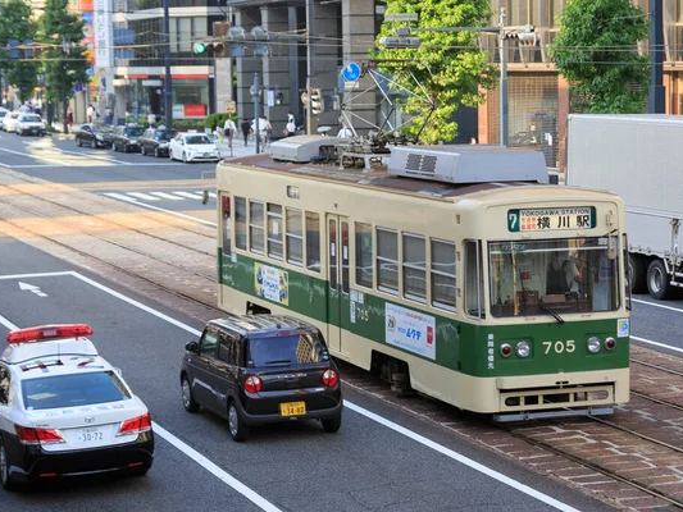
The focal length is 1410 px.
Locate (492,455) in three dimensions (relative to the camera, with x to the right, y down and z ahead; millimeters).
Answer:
(1841, 2426, 17243)

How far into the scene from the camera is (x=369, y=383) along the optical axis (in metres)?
21.7

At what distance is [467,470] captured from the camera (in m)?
16.5

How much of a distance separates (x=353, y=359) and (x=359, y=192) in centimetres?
254

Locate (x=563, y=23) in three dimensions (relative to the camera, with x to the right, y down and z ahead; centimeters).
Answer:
(644, -676, 4118)

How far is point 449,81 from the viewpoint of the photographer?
154ft

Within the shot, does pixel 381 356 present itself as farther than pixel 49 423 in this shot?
Yes

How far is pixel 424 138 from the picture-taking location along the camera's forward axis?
49320 millimetres

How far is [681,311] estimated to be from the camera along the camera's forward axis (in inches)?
1111

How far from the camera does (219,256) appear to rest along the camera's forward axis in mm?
27301

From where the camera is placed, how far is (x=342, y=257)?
21.6 meters

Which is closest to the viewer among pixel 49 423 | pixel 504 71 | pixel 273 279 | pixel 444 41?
pixel 49 423

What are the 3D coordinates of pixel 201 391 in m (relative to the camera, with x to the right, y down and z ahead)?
(-1.91, 1.85, 19.34)

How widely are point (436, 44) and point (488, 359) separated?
29.9 metres

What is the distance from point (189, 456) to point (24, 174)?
166 ft

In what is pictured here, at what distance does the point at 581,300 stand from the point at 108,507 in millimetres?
6789

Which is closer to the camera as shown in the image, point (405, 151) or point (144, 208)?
point (405, 151)

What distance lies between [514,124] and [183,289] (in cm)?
3148

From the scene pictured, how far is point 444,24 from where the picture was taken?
4598 cm

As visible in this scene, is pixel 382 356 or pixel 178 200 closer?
pixel 382 356

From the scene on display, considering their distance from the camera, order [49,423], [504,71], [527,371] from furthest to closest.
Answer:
[504,71] → [527,371] → [49,423]

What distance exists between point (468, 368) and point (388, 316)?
2.38 m

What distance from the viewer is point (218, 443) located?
1811cm
